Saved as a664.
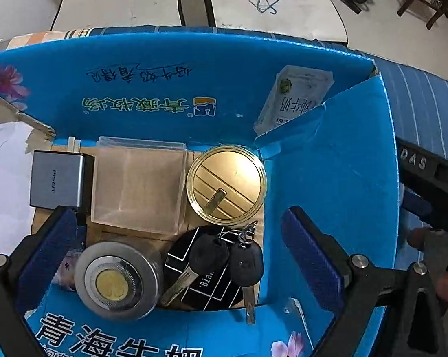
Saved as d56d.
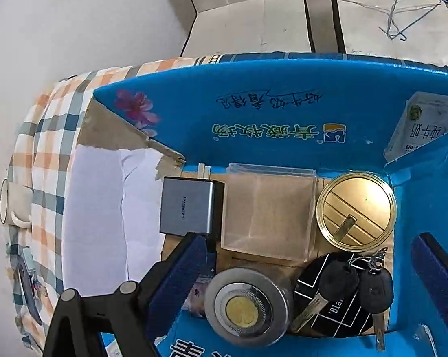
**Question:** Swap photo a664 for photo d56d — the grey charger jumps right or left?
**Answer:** right

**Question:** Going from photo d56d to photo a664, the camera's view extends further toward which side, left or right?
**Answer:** right

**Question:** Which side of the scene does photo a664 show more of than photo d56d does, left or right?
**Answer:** right

